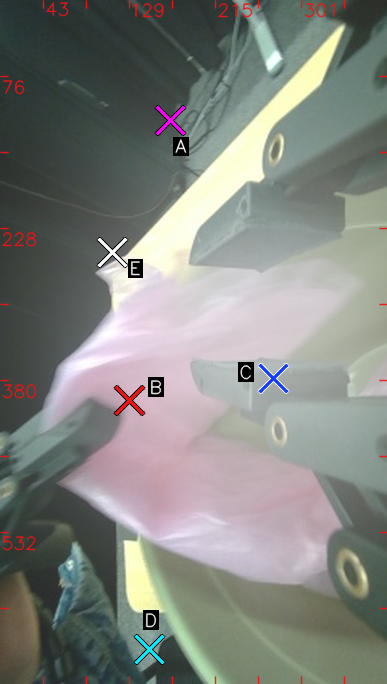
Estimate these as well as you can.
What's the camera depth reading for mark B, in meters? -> 0.15
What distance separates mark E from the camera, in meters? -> 1.72
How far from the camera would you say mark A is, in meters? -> 1.98
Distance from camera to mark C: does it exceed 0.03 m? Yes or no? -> Yes
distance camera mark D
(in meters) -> 1.32
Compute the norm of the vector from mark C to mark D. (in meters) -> 1.71
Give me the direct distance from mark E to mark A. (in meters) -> 0.90
